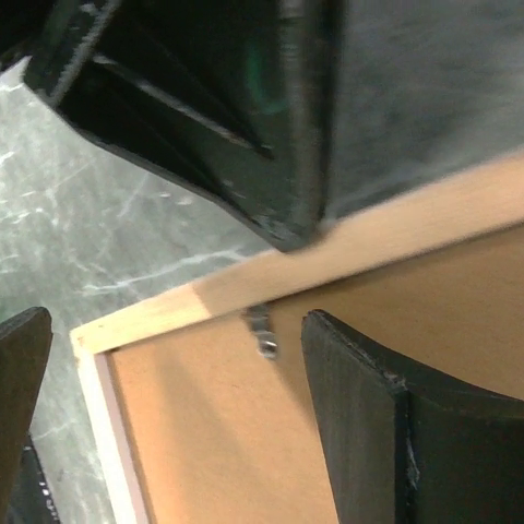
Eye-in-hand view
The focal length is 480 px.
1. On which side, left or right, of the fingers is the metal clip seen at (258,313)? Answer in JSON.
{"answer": "right"}
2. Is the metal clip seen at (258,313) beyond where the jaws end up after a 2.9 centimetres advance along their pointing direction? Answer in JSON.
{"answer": false}
